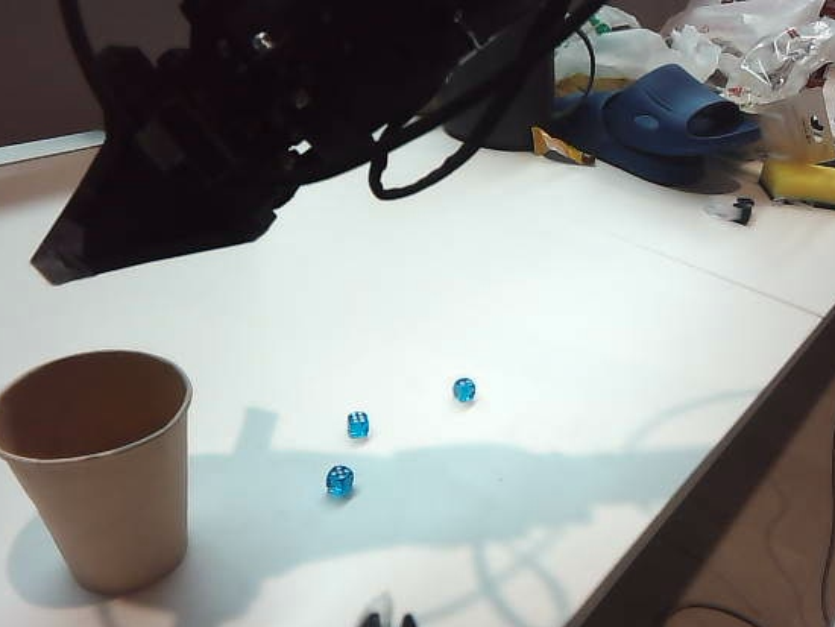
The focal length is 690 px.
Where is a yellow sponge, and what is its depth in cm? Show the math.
Location: (816, 182)
Opposite edges: (809, 204), (815, 166)
Apparent size = √((815 − 809)² + (204 − 166)²) = 38 px
Physical size ≈ 4.6 cm
Depth = focal length × physical size ÷ apparent size = 690 × 4.6 ÷ 38 = 83.5 cm
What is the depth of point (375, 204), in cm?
71.8
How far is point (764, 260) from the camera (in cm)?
70.2
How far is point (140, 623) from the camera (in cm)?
30.7
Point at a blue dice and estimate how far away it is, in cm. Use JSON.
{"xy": [359, 427], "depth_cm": 41.8}
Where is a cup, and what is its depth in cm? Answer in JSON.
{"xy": [93, 463], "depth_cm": 25.8}
